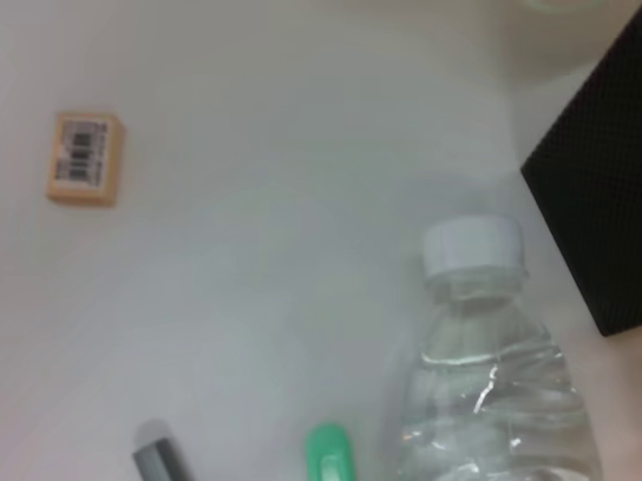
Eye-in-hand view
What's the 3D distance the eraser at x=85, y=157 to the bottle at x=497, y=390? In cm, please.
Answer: 16.3
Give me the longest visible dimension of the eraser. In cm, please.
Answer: 3.4
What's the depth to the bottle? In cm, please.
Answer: 20.5
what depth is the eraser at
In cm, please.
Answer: 25.5
